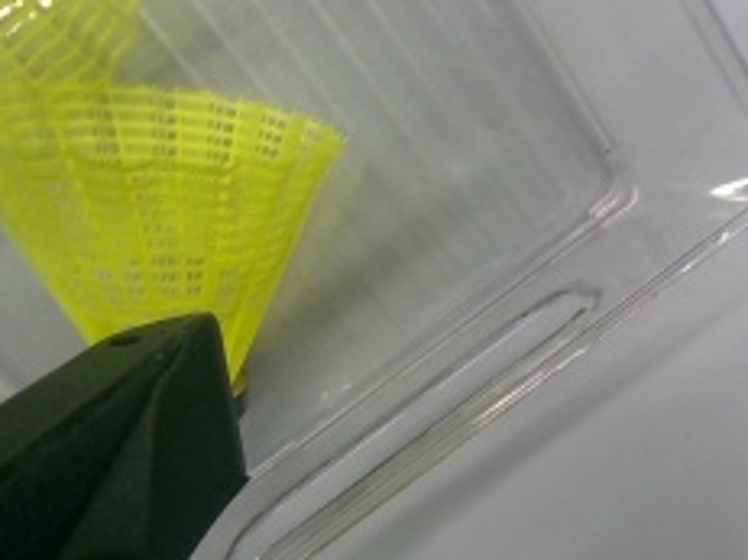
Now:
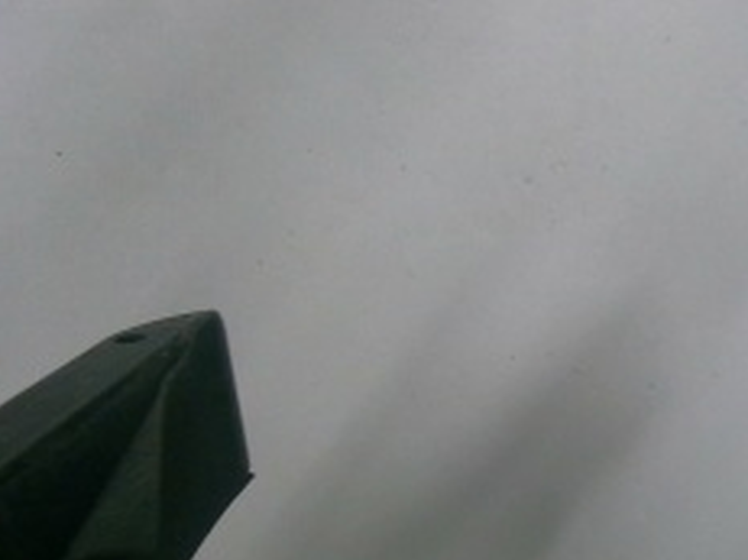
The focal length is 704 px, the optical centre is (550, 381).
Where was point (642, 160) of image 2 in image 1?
out of view
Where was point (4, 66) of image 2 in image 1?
out of view
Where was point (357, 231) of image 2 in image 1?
out of view
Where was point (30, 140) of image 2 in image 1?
out of view
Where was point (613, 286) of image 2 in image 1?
out of view
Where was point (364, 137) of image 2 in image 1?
out of view
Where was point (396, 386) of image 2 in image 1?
out of view
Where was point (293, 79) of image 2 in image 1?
out of view
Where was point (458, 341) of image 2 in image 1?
out of view
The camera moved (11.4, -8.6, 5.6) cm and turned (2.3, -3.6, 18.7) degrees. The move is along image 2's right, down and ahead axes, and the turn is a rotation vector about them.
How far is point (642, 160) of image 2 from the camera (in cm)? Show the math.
In image 1: out of view, so can't triangulate
Estimated depth ≈ 13.9 cm
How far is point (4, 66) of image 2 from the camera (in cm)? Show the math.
In image 1: out of view, so can't triangulate
Estimated depth ≈ 11.5 cm
